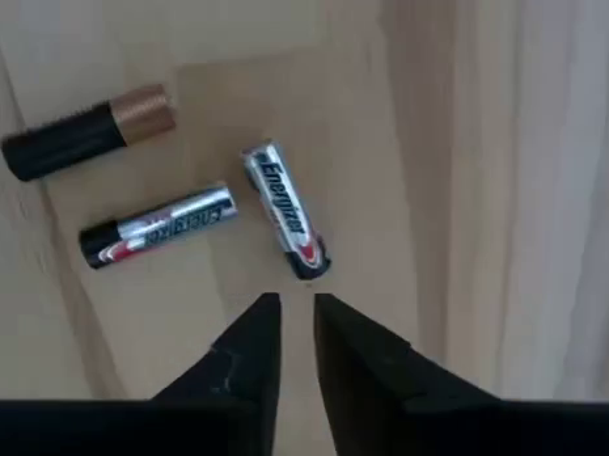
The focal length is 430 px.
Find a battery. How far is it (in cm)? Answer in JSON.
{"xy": [267, 171], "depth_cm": 13.4}
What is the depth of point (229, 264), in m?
0.152
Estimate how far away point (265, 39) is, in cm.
12.9
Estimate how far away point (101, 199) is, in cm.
13.7
